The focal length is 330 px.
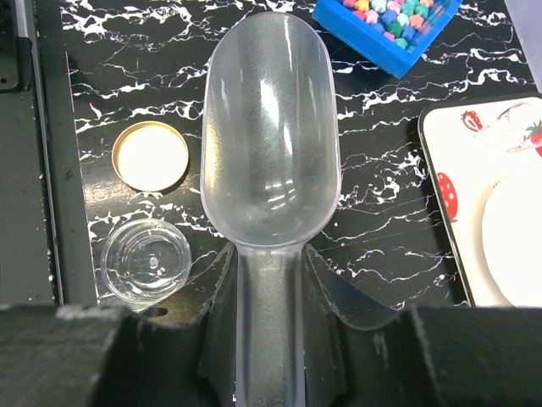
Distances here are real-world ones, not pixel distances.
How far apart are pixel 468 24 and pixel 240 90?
1.912ft

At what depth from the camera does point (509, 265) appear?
17.34 inches

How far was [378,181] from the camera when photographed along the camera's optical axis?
45.3 centimetres

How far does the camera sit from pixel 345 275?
416 mm

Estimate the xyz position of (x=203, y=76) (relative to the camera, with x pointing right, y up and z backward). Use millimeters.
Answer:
(-93, 171, -433)

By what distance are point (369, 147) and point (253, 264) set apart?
375mm

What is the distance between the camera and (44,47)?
40.3cm

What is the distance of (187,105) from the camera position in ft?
1.380

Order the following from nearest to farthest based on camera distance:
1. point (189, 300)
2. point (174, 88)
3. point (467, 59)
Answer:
point (189, 300) → point (174, 88) → point (467, 59)

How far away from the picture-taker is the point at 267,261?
0.129 metres

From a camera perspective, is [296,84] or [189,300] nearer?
[189,300]

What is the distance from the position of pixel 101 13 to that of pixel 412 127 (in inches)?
17.73

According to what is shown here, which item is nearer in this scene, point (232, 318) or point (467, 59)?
point (232, 318)

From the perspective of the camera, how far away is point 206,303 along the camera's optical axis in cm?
8.2

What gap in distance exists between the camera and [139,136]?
1.306ft

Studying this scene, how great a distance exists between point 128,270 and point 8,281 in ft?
0.384

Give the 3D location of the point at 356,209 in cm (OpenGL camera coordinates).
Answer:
(10.8, -0.2, -43.8)
